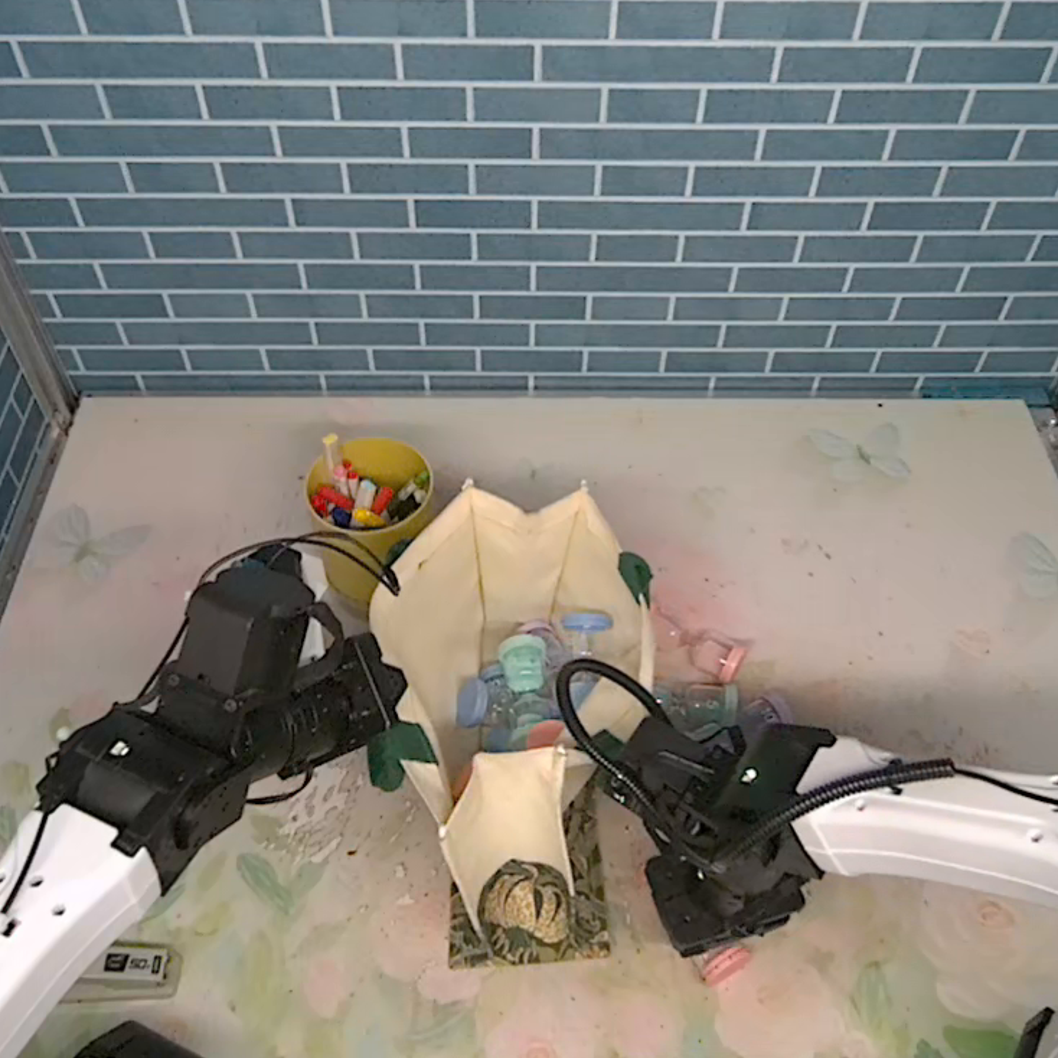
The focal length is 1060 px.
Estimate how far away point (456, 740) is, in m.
0.920
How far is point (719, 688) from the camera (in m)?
0.972
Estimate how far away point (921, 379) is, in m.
1.270
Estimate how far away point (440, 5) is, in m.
0.917
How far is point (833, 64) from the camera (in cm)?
95.4
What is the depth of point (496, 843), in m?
0.771
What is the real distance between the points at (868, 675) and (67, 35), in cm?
93.6
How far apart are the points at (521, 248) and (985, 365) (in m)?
0.569
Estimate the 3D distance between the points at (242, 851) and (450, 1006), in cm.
21.7
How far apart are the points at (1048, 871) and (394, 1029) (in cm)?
52.5
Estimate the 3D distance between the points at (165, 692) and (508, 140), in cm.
65.0
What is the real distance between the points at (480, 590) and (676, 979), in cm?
36.2
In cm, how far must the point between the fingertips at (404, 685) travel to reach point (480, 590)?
20.6
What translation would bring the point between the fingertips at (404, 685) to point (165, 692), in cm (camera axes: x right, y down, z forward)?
-10.8, -3.2, -19.9
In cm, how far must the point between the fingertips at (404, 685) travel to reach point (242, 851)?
24.7
